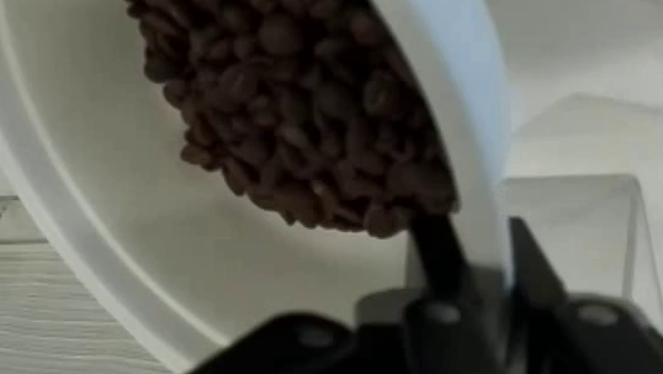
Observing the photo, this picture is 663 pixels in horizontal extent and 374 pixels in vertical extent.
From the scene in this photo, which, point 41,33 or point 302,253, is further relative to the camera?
point 302,253

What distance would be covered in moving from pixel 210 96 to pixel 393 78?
0.046 metres

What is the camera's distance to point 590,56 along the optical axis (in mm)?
212

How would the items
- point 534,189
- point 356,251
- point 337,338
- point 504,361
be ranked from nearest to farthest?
point 337,338, point 504,361, point 356,251, point 534,189

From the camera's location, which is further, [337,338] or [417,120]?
[417,120]

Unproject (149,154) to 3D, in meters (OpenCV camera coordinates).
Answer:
(-0.047, -0.008, 0.230)

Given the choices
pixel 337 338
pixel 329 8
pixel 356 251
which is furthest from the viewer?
pixel 356 251

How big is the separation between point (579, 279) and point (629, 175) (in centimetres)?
3.4

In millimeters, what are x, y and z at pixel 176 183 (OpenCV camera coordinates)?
(-40, -1, 234)

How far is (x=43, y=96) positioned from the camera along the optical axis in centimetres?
21.7

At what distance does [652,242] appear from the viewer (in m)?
0.290

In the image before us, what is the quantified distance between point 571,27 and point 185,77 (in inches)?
3.50

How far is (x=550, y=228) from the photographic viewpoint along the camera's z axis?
28.4 centimetres

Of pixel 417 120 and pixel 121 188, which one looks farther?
pixel 121 188

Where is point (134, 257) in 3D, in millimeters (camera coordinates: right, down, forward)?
(-51, 18, 231)

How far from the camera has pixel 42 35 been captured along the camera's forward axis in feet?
0.687

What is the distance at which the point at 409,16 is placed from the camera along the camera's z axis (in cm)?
12.7

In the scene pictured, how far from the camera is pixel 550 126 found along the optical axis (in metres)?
0.264

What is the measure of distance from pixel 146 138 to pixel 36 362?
14.7 centimetres

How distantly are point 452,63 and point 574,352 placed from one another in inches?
1.73

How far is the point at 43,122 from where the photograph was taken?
0.718 ft

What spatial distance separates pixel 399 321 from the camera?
0.439 ft
